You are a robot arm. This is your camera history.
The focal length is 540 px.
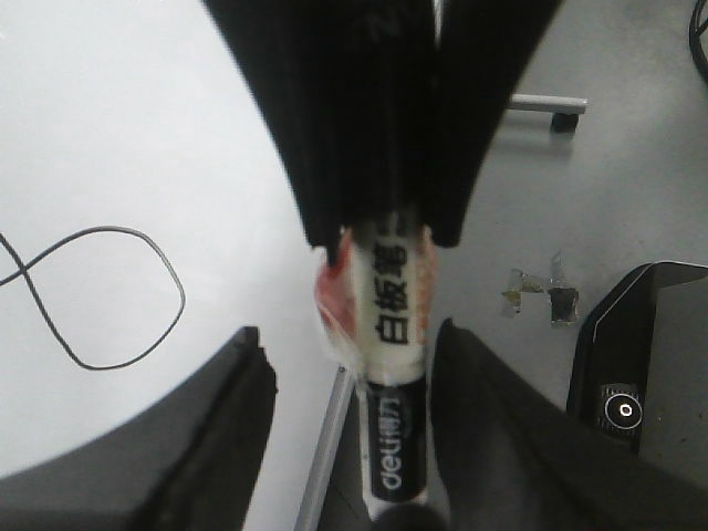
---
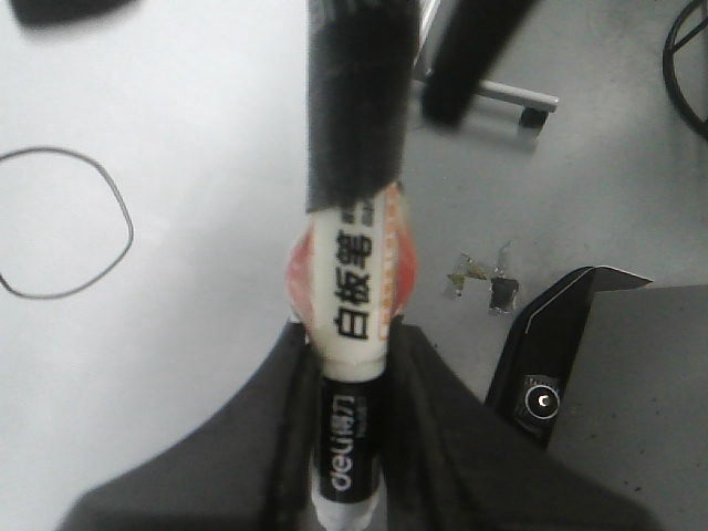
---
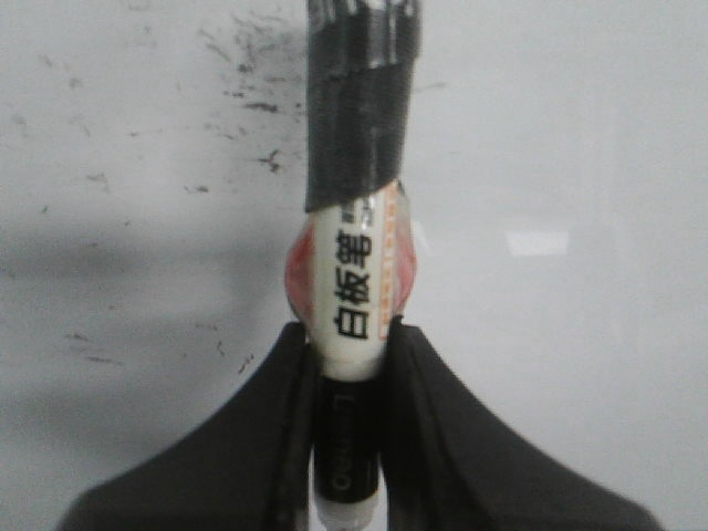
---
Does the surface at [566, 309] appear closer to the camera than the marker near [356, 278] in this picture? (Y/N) N
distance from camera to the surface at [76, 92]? In camera coordinates, the surface at [76, 92] has a depth of 15 cm.
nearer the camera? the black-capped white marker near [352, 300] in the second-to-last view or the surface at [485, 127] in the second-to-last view Out of the black-capped white marker near [352, 300] in the second-to-last view and the surface at [485, 127] in the second-to-last view, closest to the camera is the black-capped white marker near [352, 300] in the second-to-last view.
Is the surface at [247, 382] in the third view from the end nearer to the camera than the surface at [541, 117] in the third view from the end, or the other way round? Of the surface at [541, 117] in the third view from the end and the surface at [247, 382] in the third view from the end, the lower depth value goes to the surface at [247, 382] in the third view from the end.
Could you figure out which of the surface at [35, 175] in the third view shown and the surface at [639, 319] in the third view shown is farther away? In terms of distance to the camera, between the surface at [35, 175] in the third view shown and the surface at [639, 319] in the third view shown the larger belongs to the surface at [639, 319] in the third view shown.
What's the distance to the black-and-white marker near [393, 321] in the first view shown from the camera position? Seen from the camera, the black-and-white marker near [393, 321] in the first view shown lies at a depth of 12 cm.
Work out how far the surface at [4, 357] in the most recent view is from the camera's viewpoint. The range from the camera to the surface at [4, 357] in the most recent view is 21 cm.
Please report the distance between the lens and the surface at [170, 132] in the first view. Relative to the camera, the surface at [170, 132] in the first view sits at a depth of 34 cm.
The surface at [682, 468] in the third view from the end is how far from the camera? The surface at [682, 468] in the third view from the end has a depth from the camera of 66 cm.
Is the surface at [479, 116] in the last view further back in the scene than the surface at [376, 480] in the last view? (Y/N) Y
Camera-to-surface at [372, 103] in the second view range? The surface at [372, 103] in the second view lies at roughly 9 cm from the camera.
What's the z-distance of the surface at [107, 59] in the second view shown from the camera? The picture puts the surface at [107, 59] in the second view shown at a depth of 30 cm.
